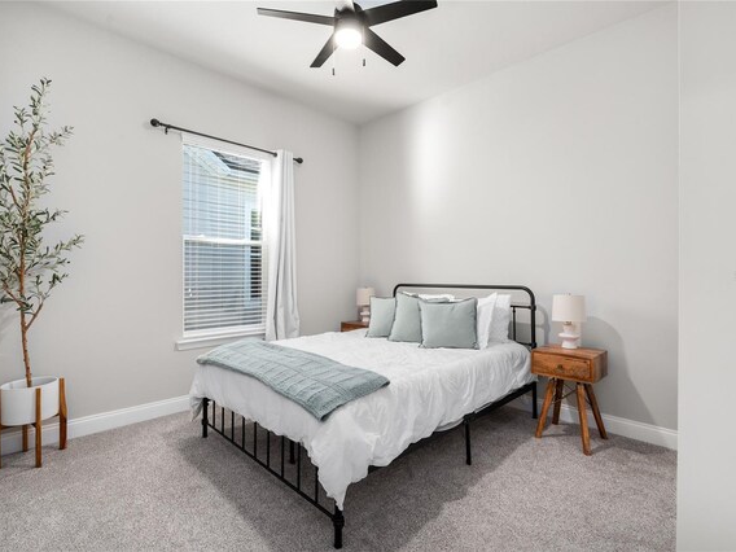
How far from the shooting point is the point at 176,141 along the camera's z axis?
3.44 meters

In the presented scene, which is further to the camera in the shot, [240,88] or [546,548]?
[240,88]

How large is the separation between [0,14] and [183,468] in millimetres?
3230

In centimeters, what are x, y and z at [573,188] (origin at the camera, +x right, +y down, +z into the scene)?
(168, -72, 325)

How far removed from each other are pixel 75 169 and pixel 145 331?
134 cm

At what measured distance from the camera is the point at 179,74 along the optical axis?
3464 millimetres

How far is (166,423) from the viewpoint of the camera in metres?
3.18

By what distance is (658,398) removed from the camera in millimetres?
2859

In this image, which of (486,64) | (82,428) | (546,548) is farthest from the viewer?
(486,64)

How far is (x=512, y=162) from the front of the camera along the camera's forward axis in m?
3.61

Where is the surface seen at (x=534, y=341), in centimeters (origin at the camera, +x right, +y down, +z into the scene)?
(142, 56, 339)

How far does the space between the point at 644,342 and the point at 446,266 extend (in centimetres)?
180

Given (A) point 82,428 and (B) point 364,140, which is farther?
(B) point 364,140

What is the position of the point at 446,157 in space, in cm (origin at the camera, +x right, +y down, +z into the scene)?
(81, -123, 410)

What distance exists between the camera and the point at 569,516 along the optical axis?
1.97 metres

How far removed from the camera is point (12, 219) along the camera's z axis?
2428mm

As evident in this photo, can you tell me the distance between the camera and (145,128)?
3272 mm

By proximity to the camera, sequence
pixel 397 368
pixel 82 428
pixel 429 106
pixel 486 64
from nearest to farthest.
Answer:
pixel 397 368
pixel 82 428
pixel 486 64
pixel 429 106

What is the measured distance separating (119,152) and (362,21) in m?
2.14

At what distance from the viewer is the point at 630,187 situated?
297 cm

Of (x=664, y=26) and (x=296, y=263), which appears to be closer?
(x=664, y=26)

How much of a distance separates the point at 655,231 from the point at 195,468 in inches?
138

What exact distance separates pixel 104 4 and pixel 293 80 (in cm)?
156
